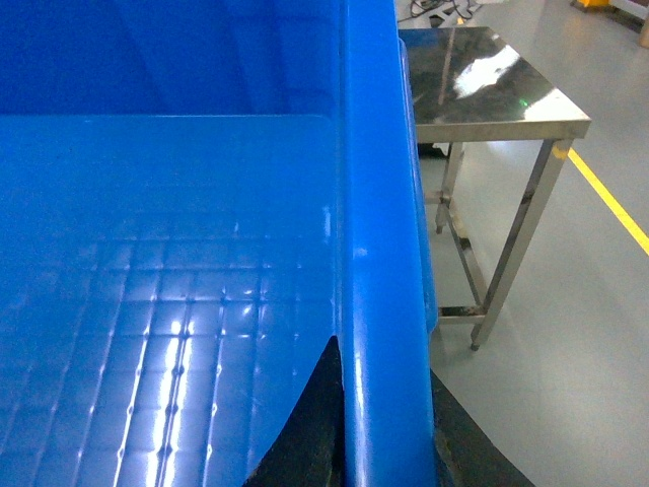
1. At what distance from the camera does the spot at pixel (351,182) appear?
around 8.7 cm
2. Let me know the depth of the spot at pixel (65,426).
around 21.5 cm
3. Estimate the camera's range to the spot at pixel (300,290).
around 25.1 cm
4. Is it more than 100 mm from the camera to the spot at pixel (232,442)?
yep
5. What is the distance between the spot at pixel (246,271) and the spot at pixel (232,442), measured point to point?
around 9.8 cm
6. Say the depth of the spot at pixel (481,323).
around 118.8 cm
